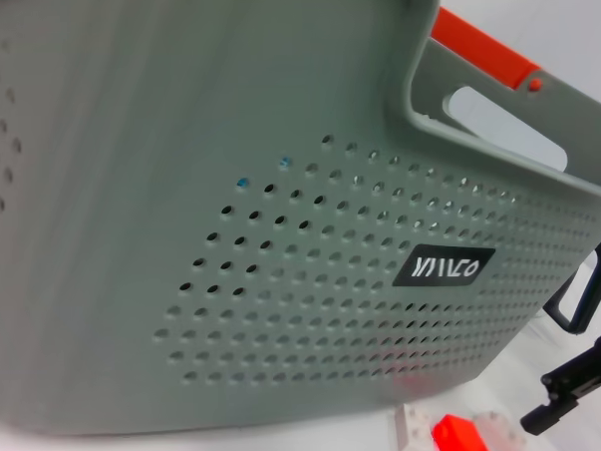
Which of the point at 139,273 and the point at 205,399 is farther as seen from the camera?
the point at 205,399

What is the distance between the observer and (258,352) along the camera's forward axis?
0.750 ft

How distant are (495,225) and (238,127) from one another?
0.465ft

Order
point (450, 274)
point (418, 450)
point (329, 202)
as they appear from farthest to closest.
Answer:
1. point (418, 450)
2. point (450, 274)
3. point (329, 202)

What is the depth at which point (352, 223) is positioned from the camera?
20.9cm

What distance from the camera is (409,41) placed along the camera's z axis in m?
0.165

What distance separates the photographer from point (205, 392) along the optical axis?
0.751ft

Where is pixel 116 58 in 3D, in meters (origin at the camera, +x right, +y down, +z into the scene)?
(-0.044, -0.040, 0.146)

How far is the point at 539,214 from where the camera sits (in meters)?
0.277

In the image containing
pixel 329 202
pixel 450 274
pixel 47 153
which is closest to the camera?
pixel 47 153

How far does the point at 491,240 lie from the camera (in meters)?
0.267

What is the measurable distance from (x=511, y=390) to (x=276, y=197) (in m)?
0.324

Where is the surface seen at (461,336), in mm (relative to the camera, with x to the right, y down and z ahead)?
(85, 58, 320)

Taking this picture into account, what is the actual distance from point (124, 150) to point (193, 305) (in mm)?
62

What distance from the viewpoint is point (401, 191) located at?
0.211 m

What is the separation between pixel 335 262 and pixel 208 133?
7.8 cm

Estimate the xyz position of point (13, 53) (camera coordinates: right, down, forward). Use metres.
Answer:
(-0.081, -0.048, 0.172)

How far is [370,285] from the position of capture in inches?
9.35

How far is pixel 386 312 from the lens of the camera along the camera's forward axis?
0.257 m

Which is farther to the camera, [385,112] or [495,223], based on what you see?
[495,223]

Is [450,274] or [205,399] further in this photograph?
[450,274]

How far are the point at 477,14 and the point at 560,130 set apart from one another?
0.641 feet

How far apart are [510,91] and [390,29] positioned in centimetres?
31.2
